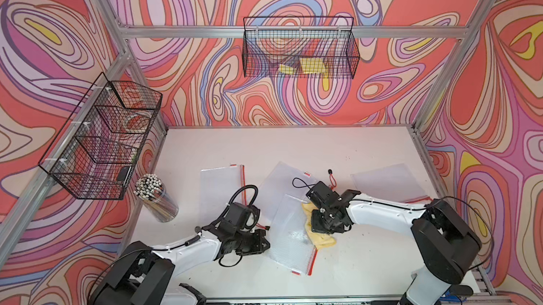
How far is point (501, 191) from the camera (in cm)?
79.8
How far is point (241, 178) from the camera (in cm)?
104.7
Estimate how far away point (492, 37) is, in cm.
83.3
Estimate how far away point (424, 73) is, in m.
1.07
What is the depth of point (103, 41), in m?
0.86
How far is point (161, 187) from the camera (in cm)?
83.5
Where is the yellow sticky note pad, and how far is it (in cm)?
(309, 64), 91.5 cm
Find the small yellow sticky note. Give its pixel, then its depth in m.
(288, 69), 0.839 m
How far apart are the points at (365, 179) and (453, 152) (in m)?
0.34
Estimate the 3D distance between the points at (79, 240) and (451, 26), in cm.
135.2
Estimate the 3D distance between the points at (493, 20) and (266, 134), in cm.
90.4
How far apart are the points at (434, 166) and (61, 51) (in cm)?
134.9
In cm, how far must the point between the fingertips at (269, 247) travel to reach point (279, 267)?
6.8
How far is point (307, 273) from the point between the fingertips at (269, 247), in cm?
14.2
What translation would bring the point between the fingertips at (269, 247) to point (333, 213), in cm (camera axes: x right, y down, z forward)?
16.6, -16.0, -20.5
